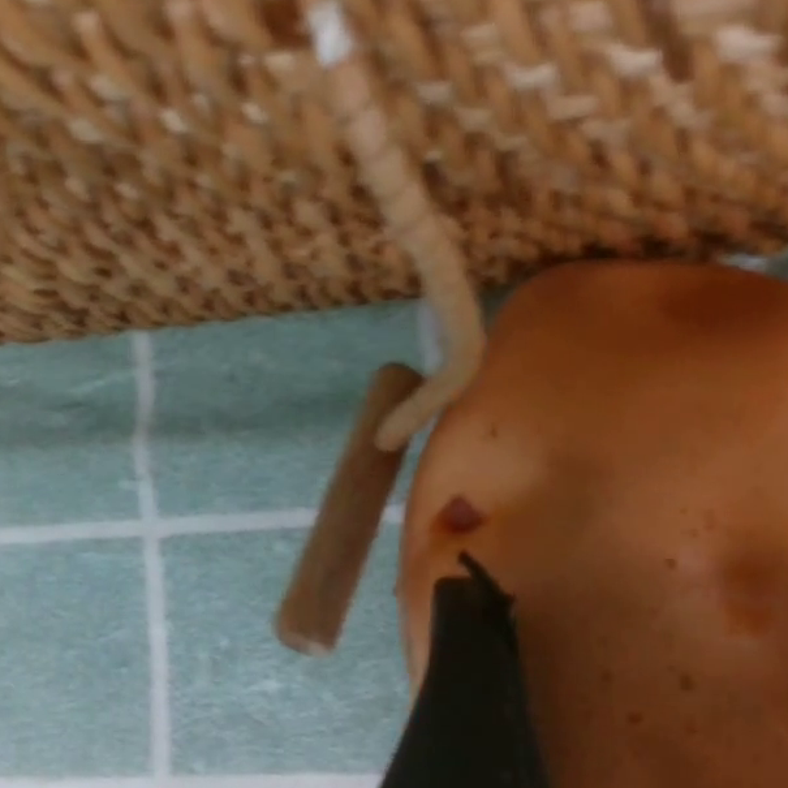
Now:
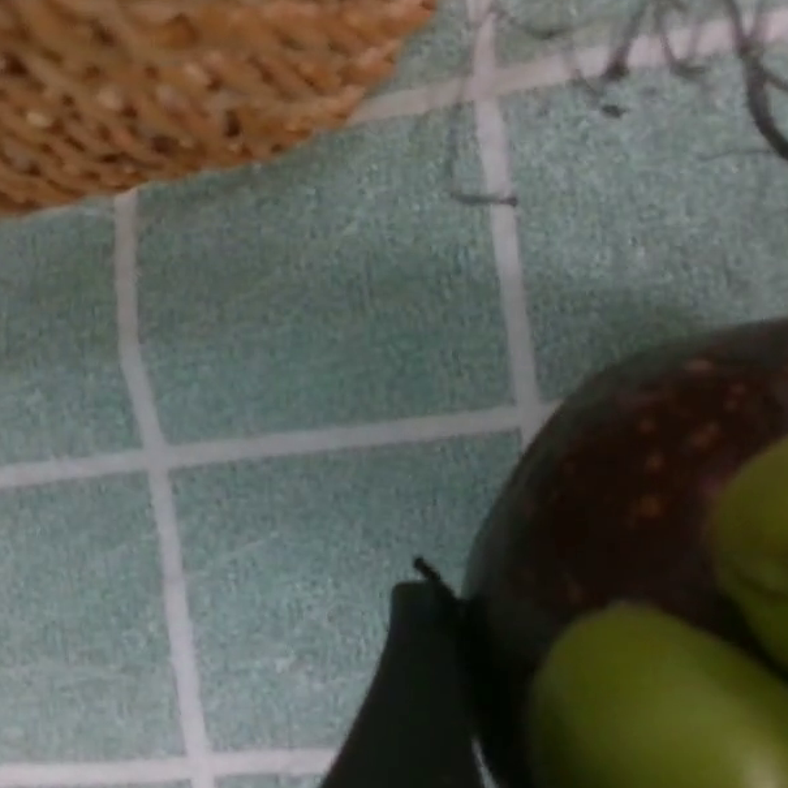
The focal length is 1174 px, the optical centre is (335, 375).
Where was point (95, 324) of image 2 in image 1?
hidden
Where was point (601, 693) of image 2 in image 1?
out of view
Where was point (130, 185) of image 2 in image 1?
out of view
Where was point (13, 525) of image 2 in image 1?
hidden
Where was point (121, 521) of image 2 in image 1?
hidden
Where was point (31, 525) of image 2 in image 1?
hidden
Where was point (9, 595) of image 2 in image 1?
hidden
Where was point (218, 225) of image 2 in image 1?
out of view
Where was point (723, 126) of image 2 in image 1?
out of view
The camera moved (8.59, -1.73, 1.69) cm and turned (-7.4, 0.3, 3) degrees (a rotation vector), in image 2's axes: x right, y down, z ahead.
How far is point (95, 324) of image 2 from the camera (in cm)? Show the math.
Match in image 1: hidden, so can't triangulate
Estimated depth ~ 15.2 cm
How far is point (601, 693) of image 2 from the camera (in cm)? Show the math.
Match in image 1: out of view, so can't triangulate
Estimated depth ~ 7.6 cm
